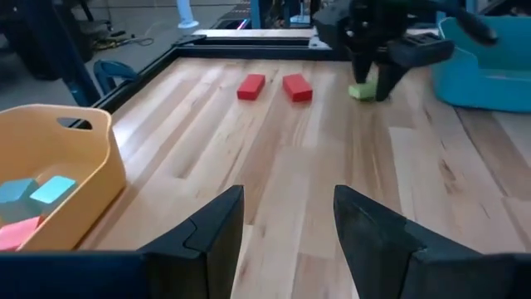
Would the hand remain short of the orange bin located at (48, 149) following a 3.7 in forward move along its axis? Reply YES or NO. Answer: YES
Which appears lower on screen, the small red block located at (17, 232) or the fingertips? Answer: the small red block located at (17, 232)
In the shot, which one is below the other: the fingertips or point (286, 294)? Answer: point (286, 294)
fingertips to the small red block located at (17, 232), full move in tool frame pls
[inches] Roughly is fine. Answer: left 8 in, down 3 in and forward 3 in
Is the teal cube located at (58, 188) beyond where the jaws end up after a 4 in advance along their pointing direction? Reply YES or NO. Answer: YES
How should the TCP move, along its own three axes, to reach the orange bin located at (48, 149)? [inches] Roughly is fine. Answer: left 11 in, down 2 in and forward 8 in
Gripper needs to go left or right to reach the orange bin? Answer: left
